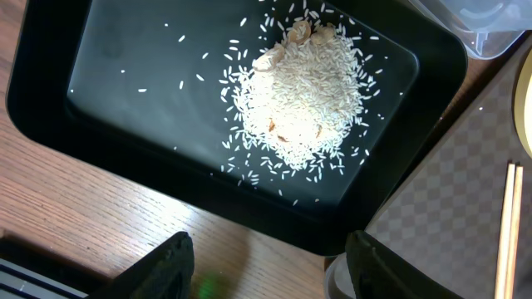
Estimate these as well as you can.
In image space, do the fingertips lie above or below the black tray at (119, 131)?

Below.

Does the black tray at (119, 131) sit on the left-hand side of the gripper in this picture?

Yes.

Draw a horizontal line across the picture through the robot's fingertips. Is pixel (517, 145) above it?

Yes.

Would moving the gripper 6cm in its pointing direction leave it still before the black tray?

Yes.

